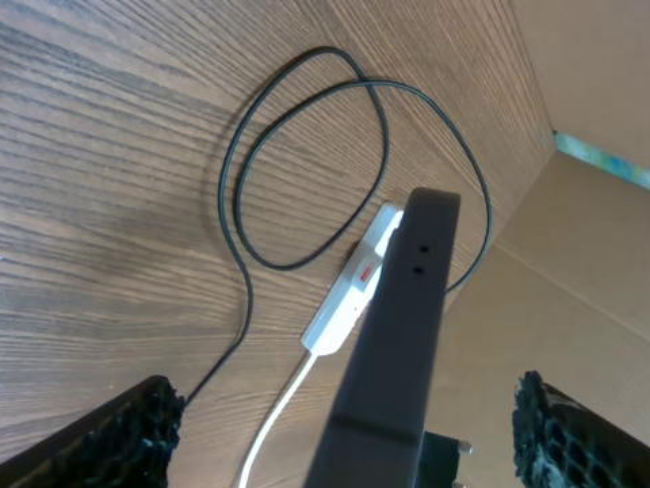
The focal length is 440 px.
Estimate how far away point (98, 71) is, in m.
0.247
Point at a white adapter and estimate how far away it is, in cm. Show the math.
Position in the image: (347, 298)
Edges: (313, 354), (402, 210)
Apparent size = √((402 - 313)² + (354 - 210)²) = 169 px
Real size ≈ 20.8 cm
Distance from the camera = focal length × real size / apparent size = 440 × 20.8 / 169 = 54.2 cm
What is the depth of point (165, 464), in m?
0.092
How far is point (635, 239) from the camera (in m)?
0.733
